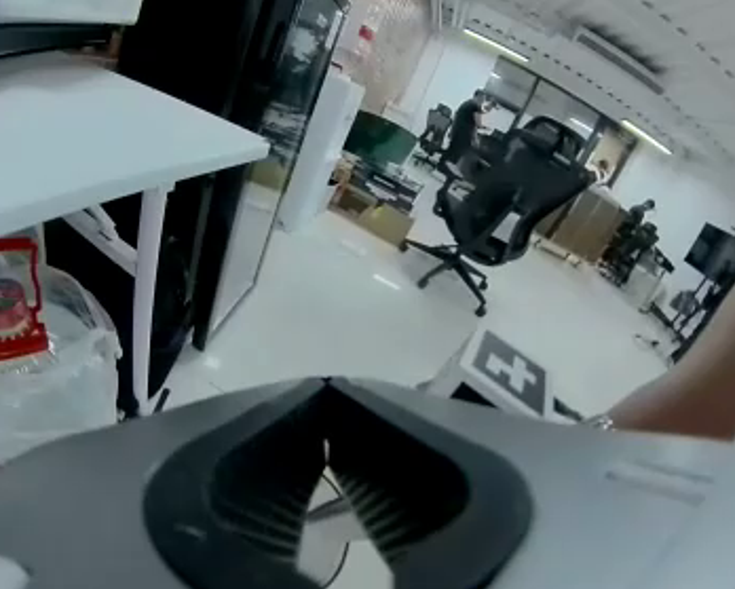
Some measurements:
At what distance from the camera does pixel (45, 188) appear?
4.0 inches.
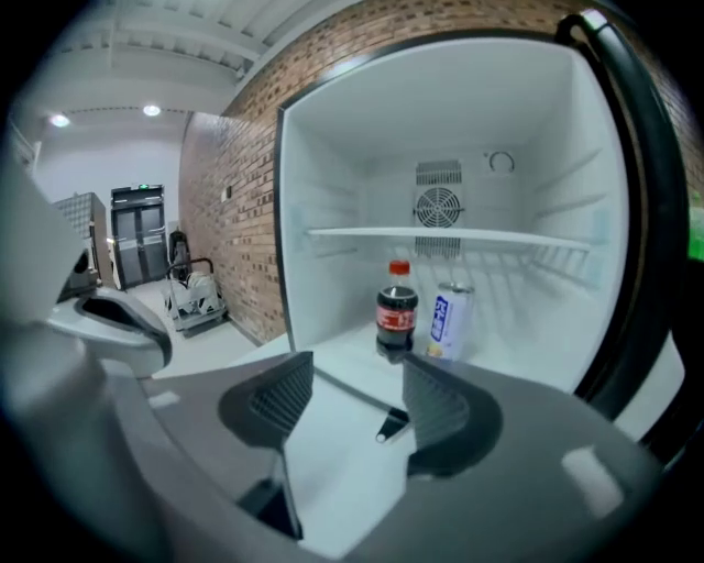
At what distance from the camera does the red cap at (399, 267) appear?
8.6 inches.
